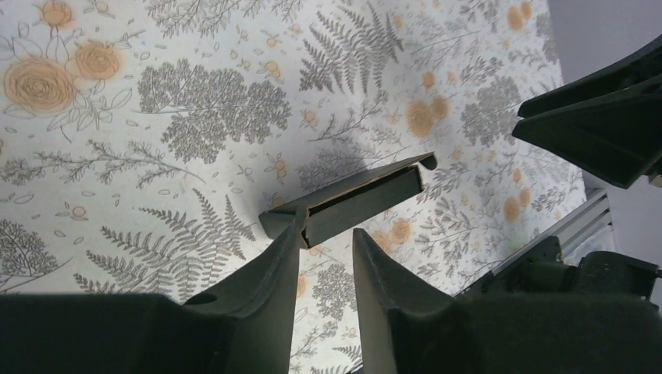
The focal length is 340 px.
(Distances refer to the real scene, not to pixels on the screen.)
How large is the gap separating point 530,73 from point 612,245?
403mm

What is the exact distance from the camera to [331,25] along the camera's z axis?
359 millimetres

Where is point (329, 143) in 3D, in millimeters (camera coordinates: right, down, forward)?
(-3, -49, 354)

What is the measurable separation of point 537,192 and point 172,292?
1.787ft

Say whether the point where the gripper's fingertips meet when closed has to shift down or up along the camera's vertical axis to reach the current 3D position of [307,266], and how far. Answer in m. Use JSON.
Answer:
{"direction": "down", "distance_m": 0.057}

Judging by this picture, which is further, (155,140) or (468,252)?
(468,252)

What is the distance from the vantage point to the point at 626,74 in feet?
0.741

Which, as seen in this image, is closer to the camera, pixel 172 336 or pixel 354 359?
pixel 172 336

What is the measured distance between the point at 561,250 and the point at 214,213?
0.564 m

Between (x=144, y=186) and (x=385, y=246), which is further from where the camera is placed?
(x=385, y=246)

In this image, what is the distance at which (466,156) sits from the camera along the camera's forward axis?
460 millimetres

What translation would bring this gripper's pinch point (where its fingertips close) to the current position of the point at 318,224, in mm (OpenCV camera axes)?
(-8, 7, 105)

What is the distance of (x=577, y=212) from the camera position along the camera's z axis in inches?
23.80

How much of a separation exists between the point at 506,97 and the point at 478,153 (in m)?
0.115

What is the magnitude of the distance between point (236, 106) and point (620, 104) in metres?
0.286

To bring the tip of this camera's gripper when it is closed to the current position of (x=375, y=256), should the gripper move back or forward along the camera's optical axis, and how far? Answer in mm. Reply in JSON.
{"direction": "back", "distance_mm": 44}

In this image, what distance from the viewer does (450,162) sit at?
444 mm

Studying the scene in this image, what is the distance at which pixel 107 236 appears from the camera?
253 millimetres

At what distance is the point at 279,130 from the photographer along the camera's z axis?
12.83 inches

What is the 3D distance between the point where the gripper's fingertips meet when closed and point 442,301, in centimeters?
8.3

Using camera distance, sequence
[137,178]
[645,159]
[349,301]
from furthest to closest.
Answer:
[349,301] > [137,178] > [645,159]

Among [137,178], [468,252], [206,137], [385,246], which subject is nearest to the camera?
[137,178]

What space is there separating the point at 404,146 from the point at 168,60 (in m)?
0.264

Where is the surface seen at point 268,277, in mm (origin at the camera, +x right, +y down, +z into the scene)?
(-17, 23, 88)

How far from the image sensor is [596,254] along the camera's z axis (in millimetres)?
426

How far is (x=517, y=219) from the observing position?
516mm

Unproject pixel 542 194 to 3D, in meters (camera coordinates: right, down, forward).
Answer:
(0.346, 0.006, 0.551)
